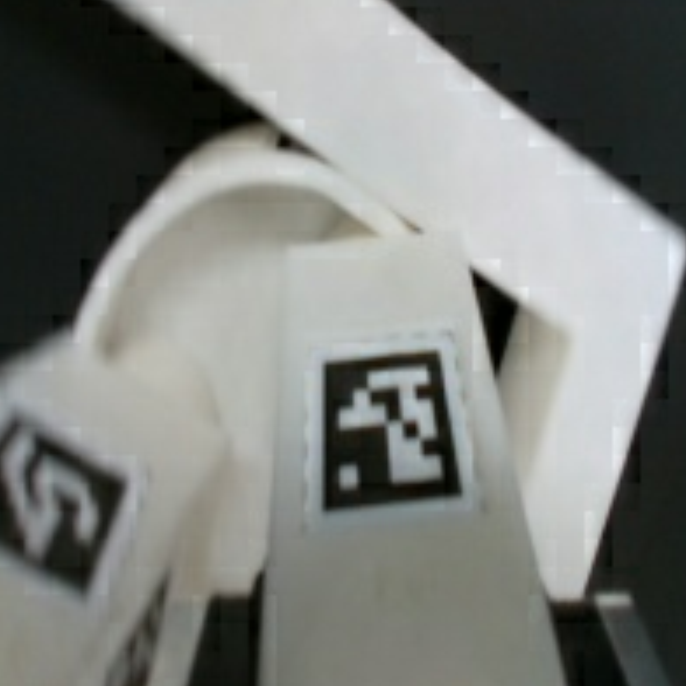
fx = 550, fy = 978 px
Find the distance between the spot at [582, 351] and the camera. 4.7 inches
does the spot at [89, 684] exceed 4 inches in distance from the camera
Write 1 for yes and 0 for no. 0
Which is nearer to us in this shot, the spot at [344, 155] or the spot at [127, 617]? the spot at [127, 617]
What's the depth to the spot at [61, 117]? 5.4 inches
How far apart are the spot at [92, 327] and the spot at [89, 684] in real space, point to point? 2.0 inches
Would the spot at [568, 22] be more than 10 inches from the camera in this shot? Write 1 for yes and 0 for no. 0
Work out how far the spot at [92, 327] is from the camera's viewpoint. 4.8 inches
